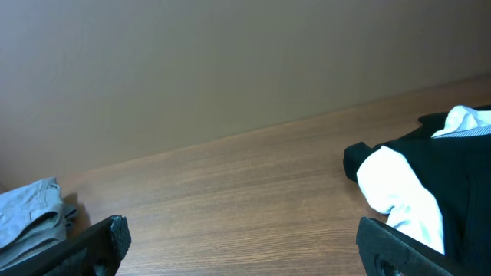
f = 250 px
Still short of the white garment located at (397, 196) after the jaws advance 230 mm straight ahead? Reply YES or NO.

NO.

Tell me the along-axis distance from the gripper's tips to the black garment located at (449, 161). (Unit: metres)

Approx. 0.208 m.

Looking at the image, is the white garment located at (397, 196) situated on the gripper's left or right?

Right.

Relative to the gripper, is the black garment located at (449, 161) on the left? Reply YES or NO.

NO.

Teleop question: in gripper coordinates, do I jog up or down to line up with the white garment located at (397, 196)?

Down.

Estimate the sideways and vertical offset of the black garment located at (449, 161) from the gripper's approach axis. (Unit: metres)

0.266 m right; 0.091 m down.

